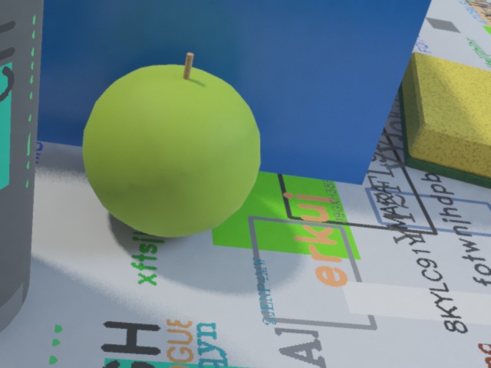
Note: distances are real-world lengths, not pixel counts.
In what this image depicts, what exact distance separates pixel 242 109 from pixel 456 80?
21.0cm

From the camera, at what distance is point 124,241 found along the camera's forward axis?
0.923ft

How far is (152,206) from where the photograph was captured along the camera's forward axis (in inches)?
10.02

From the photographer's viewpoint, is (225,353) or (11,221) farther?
(225,353)

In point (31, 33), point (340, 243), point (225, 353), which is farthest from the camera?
point (340, 243)

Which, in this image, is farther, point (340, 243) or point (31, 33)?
point (340, 243)

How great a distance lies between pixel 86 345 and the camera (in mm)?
234

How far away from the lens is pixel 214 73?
12.31 inches

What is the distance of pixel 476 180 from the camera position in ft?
1.24

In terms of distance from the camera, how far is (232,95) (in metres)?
0.27

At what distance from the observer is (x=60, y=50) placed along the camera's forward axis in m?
0.30

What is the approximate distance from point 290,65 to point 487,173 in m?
0.14

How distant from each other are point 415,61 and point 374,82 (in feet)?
0.42

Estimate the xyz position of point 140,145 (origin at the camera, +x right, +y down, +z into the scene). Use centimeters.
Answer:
(-3.8, -1.4, 24.8)

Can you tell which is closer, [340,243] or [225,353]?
[225,353]

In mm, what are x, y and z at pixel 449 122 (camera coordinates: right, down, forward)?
(111, -34, 374)

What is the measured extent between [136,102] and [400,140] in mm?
201

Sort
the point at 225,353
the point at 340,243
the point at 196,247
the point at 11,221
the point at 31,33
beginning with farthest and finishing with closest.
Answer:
1. the point at 340,243
2. the point at 196,247
3. the point at 225,353
4. the point at 11,221
5. the point at 31,33

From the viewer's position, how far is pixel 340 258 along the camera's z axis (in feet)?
0.99

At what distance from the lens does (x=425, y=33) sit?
22.52 inches

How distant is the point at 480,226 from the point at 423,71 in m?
0.12

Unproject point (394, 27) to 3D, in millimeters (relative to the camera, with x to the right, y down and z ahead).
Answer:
(66, -69, 306)

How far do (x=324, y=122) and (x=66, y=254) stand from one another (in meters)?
0.14
